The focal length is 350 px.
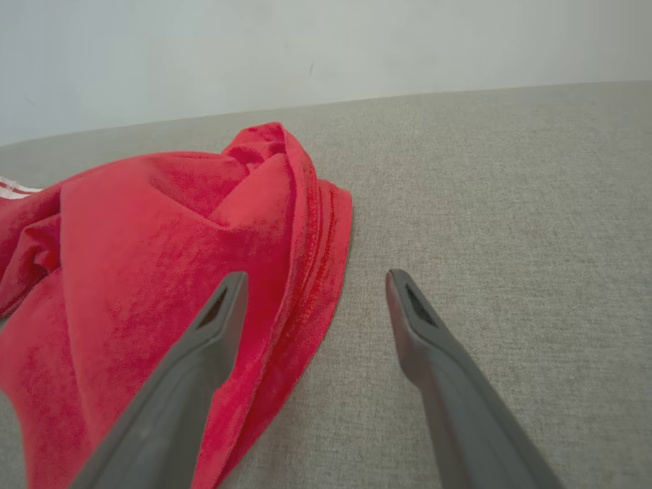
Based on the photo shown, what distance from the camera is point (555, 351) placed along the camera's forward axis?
0.456 feet

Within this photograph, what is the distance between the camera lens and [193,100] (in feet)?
2.041

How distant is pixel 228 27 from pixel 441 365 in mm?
613

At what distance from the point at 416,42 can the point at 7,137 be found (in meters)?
0.879

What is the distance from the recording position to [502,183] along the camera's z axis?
8.53 inches

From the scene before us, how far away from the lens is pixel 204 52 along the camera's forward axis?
1.856 feet

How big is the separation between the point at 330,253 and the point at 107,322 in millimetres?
100

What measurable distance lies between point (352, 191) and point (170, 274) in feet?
0.437

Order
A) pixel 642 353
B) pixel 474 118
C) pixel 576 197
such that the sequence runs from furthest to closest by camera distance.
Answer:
pixel 474 118 > pixel 576 197 > pixel 642 353

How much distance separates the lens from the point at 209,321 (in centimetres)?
8.9

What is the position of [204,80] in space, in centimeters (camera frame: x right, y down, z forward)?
(-21.2, -28.4, 59.7)

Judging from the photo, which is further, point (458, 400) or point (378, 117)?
point (378, 117)

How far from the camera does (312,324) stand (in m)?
0.158

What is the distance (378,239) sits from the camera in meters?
0.195

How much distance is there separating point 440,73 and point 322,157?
371 millimetres

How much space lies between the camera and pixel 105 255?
137 millimetres

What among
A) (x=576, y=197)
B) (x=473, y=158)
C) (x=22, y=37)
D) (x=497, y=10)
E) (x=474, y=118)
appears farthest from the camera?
(x=22, y=37)

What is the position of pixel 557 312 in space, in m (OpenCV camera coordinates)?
(0.101, 0.030, 0.150)

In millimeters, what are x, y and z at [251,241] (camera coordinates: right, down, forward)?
(-31, -1, 142)

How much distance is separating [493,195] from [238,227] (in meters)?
0.155

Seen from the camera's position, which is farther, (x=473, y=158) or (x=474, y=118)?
(x=474, y=118)

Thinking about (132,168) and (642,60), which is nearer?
(132,168)

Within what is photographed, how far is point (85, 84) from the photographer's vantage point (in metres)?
0.634
